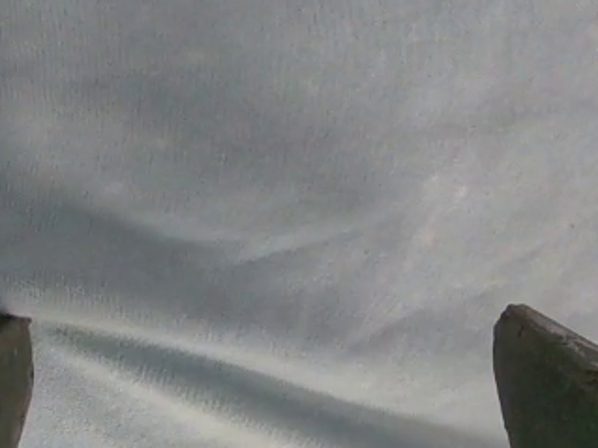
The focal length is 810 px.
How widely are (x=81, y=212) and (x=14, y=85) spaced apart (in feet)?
0.085

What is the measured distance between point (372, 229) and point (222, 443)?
5.7 cm

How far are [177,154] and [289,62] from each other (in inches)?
1.08

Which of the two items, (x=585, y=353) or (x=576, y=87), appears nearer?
(x=585, y=353)

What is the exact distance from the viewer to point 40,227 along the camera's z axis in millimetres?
146

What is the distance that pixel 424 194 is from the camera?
0.564ft

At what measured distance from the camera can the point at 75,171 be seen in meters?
0.145

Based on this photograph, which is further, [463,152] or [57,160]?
[463,152]

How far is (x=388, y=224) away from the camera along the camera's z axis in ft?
0.562

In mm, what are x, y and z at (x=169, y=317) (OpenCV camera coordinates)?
(-26, 19, 161)

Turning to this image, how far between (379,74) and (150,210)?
0.171 feet

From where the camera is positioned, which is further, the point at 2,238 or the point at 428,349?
the point at 428,349

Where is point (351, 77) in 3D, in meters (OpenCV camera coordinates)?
(0.010, -0.028, 0.158)

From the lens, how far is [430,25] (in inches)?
6.31

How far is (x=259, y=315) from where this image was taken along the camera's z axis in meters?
0.167

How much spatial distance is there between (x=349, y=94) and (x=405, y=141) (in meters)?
0.016

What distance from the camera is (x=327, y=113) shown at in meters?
0.158

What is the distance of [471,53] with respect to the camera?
6.51 inches

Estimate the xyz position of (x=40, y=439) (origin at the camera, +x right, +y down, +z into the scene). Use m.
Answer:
(-0.052, 0.043, 0.160)

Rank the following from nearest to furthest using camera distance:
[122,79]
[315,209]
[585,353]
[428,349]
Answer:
1. [585,353]
2. [122,79]
3. [315,209]
4. [428,349]

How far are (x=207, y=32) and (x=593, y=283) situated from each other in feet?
0.367

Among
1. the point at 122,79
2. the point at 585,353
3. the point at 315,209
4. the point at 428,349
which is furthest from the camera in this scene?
the point at 428,349

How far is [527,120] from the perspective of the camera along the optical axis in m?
0.175
